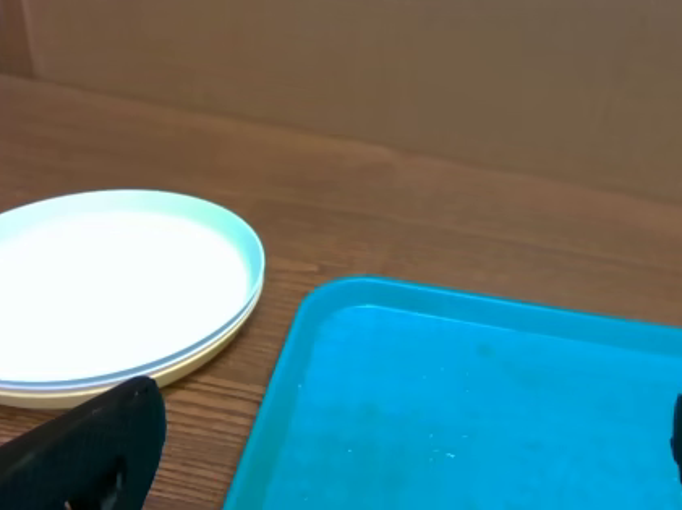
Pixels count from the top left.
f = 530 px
does the gripper need to shift left to line up with the tray at (456,399)
Yes or no?
No.
Determine if the end effector, advanced 7 cm along its pointing direction, would still be short of the tray at (456,399). Yes or no?
Yes.
